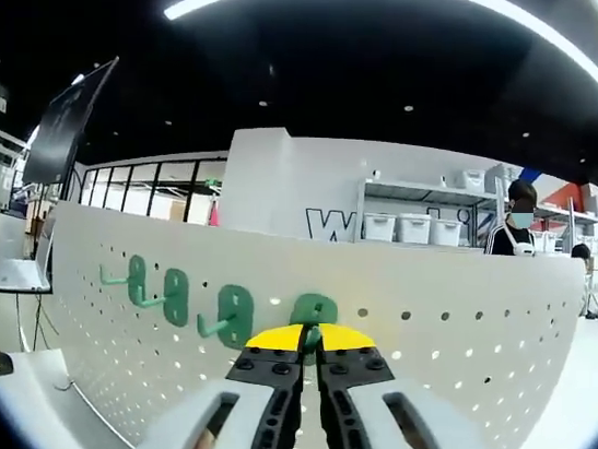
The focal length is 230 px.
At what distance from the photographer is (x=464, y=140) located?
217.4 centimetres

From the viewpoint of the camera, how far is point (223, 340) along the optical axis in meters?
0.138

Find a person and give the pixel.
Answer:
(518, 226)

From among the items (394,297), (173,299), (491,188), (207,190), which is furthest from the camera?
(207,190)

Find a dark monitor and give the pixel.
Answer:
[70, 122]

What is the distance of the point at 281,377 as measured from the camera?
0.063 metres

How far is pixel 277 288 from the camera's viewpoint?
0.135 meters

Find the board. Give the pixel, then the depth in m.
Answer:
(447, 352), 0.106 m

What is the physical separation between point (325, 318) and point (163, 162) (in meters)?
4.665

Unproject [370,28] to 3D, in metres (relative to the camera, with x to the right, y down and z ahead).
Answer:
(0.554, -1.560, 1.287)

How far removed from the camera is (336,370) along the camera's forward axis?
0.230 ft

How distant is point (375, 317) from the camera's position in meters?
0.120

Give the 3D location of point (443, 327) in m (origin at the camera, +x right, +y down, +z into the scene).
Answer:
(0.086, 0.063, 0.110)

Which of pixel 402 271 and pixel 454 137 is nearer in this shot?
pixel 402 271

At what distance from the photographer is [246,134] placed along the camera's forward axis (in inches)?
111.88

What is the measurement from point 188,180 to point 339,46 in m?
3.189

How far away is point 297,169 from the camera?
9.070ft

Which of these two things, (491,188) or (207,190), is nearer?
(491,188)

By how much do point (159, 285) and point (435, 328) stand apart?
0.197 metres

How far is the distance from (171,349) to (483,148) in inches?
132.11
